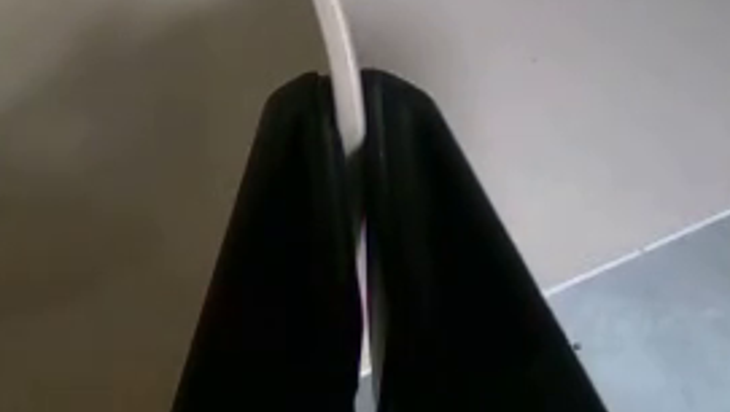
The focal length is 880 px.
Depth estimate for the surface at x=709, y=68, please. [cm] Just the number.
19.2
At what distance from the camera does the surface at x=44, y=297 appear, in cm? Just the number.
18.8
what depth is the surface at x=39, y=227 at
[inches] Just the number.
7.5
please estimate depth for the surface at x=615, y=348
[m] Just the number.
0.583
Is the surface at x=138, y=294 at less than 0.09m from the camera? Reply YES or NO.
NO
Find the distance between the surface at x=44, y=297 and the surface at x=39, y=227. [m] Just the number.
0.015
